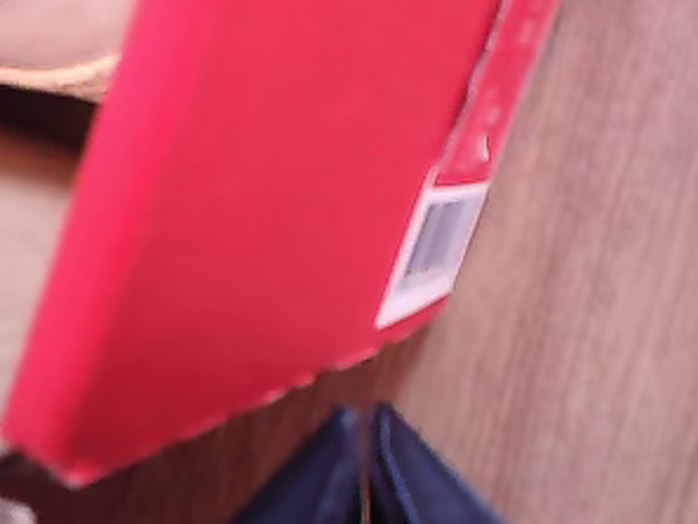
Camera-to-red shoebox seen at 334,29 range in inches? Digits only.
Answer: 3
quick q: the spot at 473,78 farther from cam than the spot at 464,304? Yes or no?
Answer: No
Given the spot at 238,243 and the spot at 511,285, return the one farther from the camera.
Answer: spot at 511,285
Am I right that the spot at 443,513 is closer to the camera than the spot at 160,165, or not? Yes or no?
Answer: No
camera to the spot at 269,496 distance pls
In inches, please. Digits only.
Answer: 4
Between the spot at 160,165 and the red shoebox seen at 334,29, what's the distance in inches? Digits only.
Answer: 1
